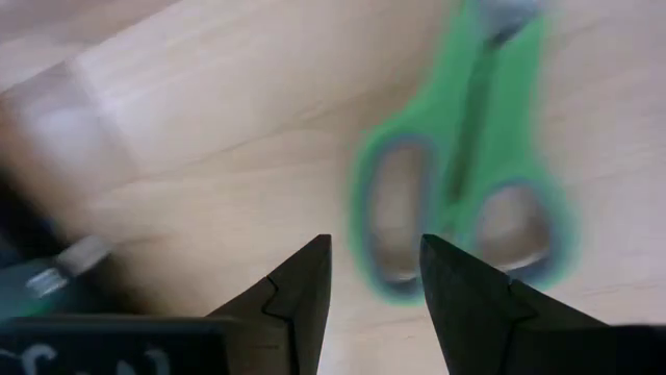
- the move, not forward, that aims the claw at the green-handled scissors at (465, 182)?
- right: 0.033 m, then up: 0.019 m
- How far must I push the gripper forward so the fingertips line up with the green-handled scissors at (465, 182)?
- 0.011 m
